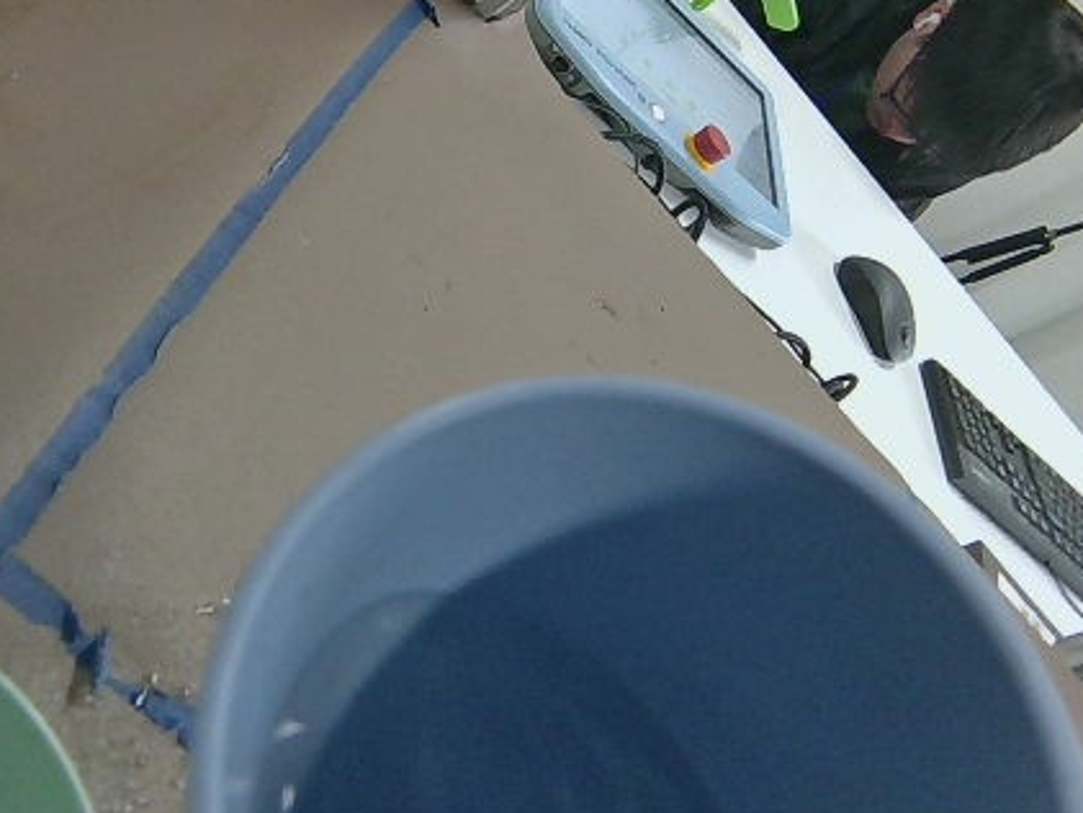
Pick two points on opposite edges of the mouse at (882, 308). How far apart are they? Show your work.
True span ≈ 9.5 cm
Edge pixels: (858, 257), (904, 355)
Span in pixels = sqrt((904 - 858)^2 + (355 - 257)^2) = 108 px
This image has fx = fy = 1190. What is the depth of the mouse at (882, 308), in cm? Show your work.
Depth = focal length * true span / span in pixels = 1190 * 9.5 / 108 = 104.7 cm
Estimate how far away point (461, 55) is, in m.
0.552
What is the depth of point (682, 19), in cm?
103.0
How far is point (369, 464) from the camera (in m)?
0.173
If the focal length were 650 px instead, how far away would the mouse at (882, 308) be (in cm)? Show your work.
Depth = focal length * true span / span in pixels = 650 * 9.5 / 108 = 57.2 cm
